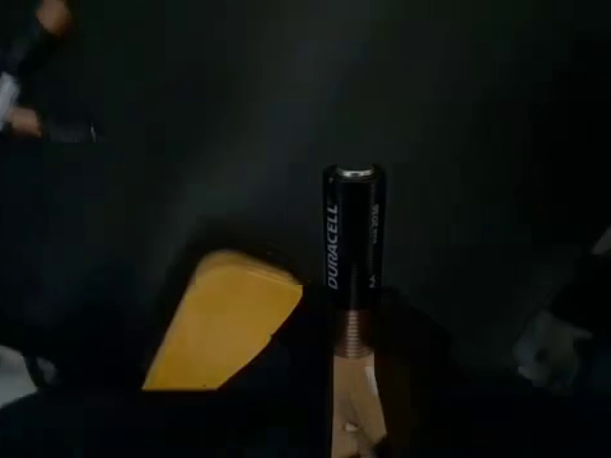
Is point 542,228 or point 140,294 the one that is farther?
point 542,228

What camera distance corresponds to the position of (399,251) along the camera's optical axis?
376 millimetres

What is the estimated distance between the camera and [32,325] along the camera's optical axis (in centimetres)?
31.3

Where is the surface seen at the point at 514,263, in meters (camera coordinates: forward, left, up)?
(0.417, -0.214, -0.036)

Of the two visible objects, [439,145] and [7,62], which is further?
[439,145]

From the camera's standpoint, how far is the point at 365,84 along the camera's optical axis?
1.059 feet

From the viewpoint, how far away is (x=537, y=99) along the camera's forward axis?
1.199 ft

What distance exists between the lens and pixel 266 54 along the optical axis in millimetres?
298

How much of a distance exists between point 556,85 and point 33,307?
1.551ft

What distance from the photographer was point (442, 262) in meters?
0.392

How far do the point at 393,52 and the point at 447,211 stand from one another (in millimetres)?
147

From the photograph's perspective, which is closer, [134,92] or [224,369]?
[134,92]

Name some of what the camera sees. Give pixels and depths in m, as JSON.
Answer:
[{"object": "dark Duracell battery", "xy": [351, 248], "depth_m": 0.093}, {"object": "yellow bin", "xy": [224, 318], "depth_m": 0.298}]

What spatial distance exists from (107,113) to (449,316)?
354 mm

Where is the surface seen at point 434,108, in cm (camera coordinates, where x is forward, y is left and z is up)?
(34.3, -10.8, 10.0)

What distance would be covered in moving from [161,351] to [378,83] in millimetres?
261

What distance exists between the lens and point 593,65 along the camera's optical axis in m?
0.369

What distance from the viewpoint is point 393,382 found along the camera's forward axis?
8.0cm
